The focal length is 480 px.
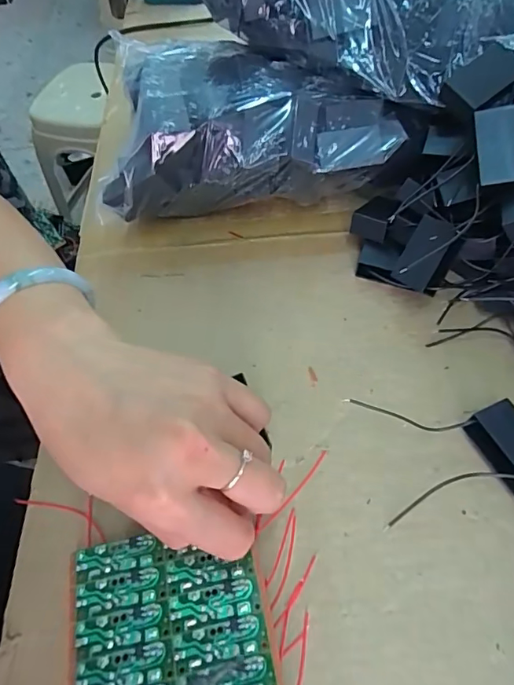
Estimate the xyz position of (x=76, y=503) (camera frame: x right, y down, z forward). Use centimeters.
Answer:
(-10.3, 8.9, 28.8)

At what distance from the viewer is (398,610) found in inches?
10.02

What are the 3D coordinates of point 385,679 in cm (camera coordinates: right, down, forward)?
(6.1, 15.6, 24.1)

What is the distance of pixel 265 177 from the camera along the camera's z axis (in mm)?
348

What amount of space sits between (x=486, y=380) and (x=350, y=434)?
3.87 inches

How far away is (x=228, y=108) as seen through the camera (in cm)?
31.9

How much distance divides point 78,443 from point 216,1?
13.31 inches

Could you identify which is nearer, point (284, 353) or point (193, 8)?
point (284, 353)

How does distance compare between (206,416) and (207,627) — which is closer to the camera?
(206,416)

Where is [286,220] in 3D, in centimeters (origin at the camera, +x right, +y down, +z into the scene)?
(2.6, -10.9, 39.7)

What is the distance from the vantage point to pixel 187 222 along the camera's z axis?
1.318ft

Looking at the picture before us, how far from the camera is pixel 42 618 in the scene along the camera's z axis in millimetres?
264

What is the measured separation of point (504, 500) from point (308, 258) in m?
0.21

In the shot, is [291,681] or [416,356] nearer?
[291,681]

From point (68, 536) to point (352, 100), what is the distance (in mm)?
342

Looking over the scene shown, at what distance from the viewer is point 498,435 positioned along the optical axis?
276 millimetres

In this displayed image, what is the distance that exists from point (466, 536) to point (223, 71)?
1.169 feet

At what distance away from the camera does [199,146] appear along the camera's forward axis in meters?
0.33

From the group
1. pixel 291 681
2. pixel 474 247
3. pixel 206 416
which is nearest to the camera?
pixel 206 416

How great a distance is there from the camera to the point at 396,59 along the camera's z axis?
1.042 feet

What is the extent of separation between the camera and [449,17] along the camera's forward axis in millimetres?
315

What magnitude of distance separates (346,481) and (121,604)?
0.440 ft

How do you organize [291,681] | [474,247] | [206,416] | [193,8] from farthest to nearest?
[193,8] > [474,247] > [291,681] > [206,416]
